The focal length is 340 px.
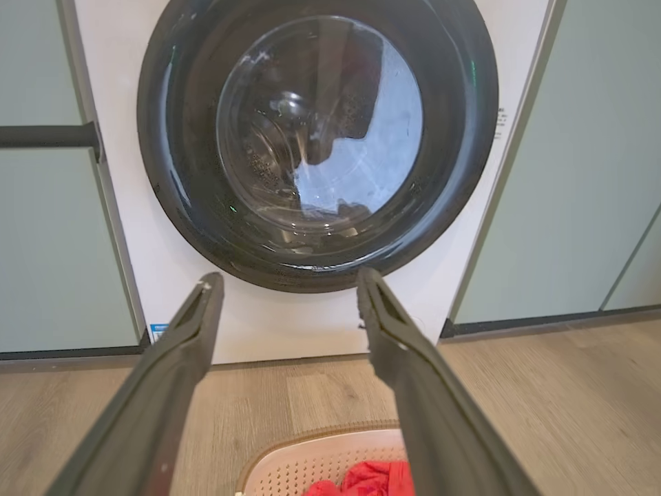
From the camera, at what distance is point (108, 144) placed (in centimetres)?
41.7

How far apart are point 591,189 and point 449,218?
13.63 inches

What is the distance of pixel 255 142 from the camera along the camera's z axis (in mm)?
485

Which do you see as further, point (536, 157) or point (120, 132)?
point (536, 157)

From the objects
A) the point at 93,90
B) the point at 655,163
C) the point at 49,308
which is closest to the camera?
the point at 93,90

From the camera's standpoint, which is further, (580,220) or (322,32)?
(580,220)

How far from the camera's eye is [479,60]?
1.490ft

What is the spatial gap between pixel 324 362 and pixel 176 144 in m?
0.54

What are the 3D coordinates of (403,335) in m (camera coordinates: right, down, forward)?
(0.016, 0.019, 0.077)

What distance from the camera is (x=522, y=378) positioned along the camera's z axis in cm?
78.7

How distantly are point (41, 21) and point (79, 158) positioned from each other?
16.5 centimetres

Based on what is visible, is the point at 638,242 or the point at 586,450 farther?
the point at 638,242

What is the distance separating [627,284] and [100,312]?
46.79 inches

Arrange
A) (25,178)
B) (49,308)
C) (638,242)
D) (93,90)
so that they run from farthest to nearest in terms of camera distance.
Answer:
1. (638,242)
2. (49,308)
3. (25,178)
4. (93,90)

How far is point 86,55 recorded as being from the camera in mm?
362

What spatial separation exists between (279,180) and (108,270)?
321mm

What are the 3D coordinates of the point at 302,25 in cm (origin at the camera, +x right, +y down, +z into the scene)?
(-3.5, -28.5, 41.7)

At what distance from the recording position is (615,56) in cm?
55.1

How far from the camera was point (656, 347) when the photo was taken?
0.91 m

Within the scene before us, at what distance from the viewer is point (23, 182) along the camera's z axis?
1.392ft

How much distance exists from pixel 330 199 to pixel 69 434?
615mm

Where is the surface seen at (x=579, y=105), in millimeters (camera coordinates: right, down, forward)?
(415, -238, 578)

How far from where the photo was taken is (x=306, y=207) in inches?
21.52
